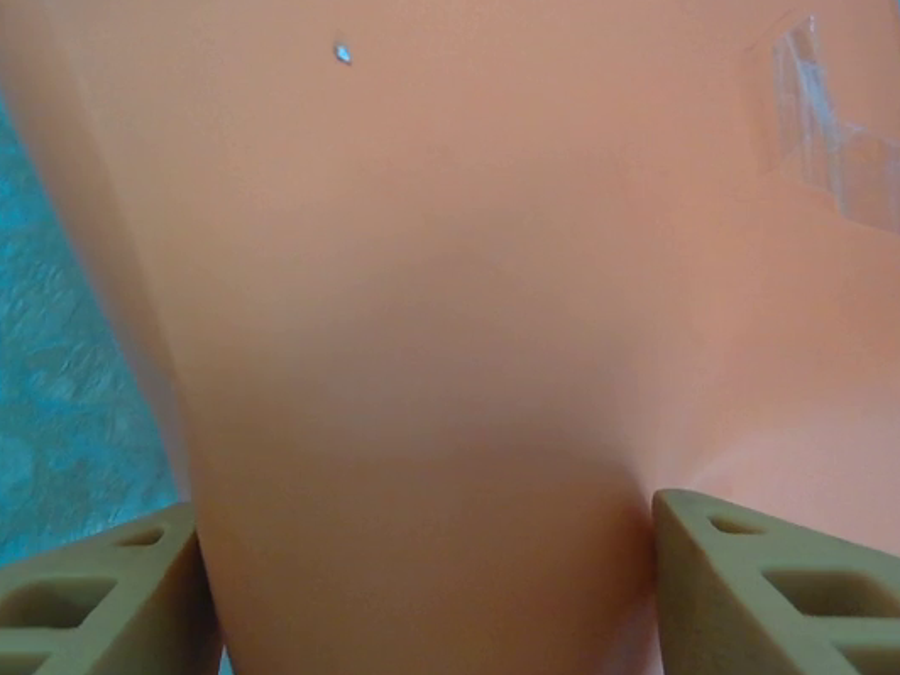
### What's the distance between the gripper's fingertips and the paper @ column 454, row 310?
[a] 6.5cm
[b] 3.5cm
b

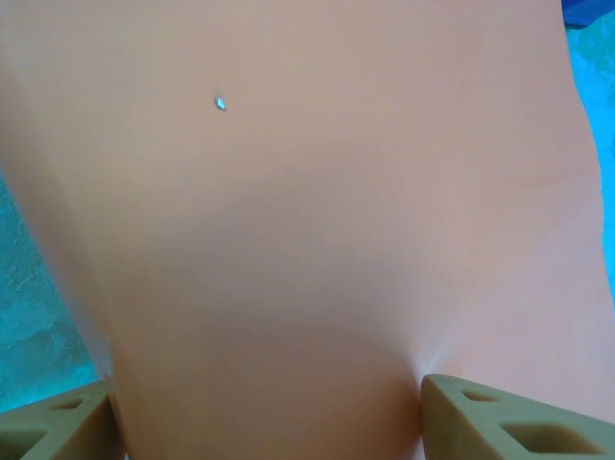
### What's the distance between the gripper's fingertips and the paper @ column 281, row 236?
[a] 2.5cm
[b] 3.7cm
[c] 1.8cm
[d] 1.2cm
b

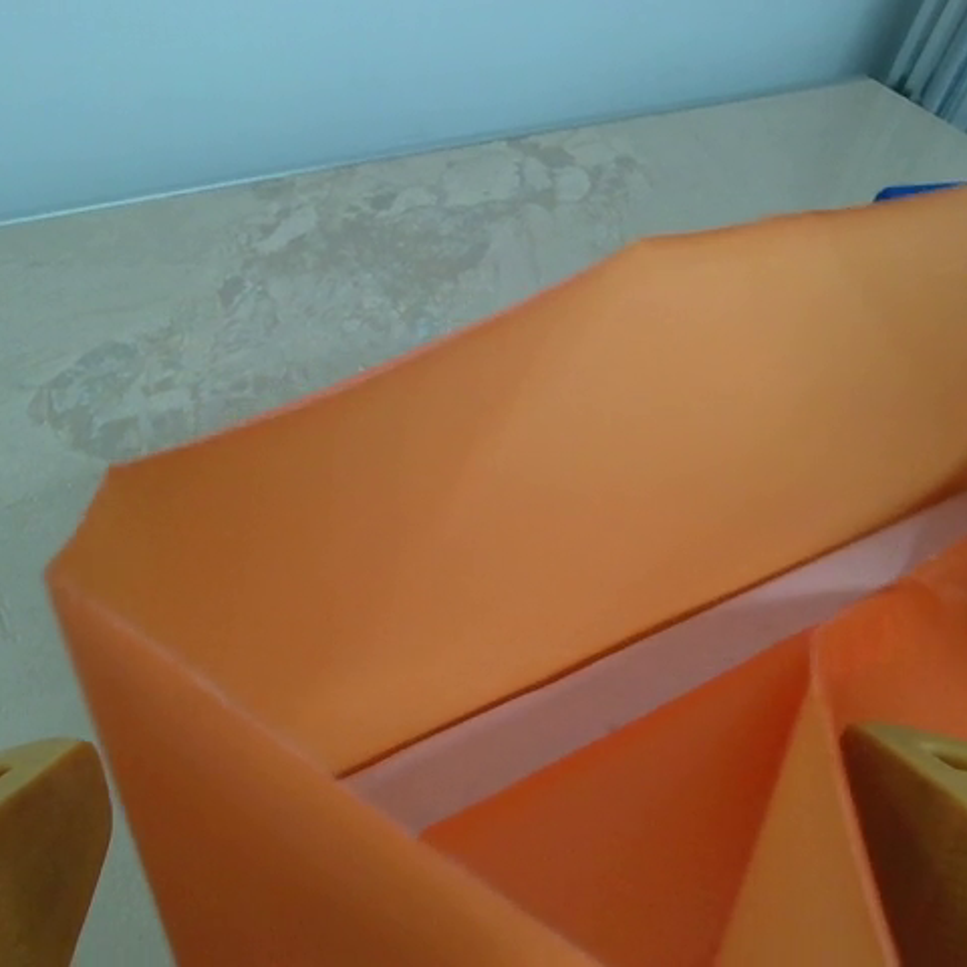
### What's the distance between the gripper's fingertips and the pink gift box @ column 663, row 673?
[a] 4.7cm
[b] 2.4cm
a

